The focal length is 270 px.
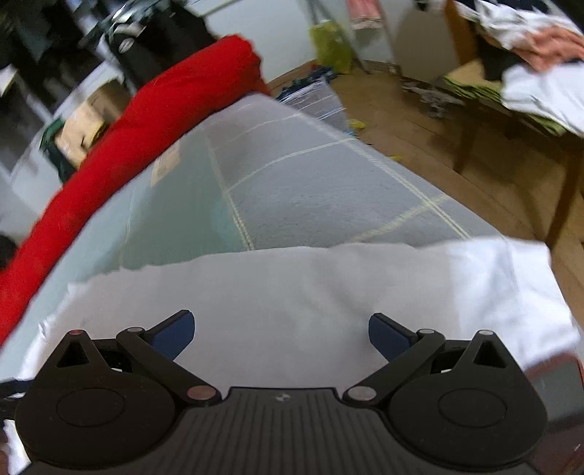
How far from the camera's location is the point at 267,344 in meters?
0.15

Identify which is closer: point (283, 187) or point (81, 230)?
point (283, 187)

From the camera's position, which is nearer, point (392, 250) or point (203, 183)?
point (392, 250)

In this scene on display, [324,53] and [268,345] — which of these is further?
[324,53]

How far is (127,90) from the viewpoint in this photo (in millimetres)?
1439

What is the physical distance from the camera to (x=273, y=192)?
0.769 ft

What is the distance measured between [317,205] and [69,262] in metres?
0.54

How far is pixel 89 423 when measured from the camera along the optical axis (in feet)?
0.13

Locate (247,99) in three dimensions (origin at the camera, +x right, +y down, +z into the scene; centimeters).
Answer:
(-6.8, -29.3, 46.2)

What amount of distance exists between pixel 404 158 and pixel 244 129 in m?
0.85

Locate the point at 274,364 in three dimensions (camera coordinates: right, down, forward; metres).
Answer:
(-0.005, 0.062, 0.141)

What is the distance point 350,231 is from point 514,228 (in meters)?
0.76

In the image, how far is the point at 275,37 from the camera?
1820 millimetres

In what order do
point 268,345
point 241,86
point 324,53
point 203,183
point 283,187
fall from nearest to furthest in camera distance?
point 268,345 → point 283,187 → point 203,183 → point 241,86 → point 324,53

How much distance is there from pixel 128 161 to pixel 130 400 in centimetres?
60.3

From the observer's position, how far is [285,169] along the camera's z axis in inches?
9.82

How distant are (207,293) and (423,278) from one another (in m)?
0.15

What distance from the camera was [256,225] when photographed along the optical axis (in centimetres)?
21.7

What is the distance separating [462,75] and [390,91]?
3.679 feet

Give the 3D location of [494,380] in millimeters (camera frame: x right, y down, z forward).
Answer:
(56, 34, 50)

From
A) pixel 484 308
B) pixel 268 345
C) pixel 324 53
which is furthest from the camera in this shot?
pixel 324 53

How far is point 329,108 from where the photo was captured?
85.7 cm

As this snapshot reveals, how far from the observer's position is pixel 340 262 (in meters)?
0.16
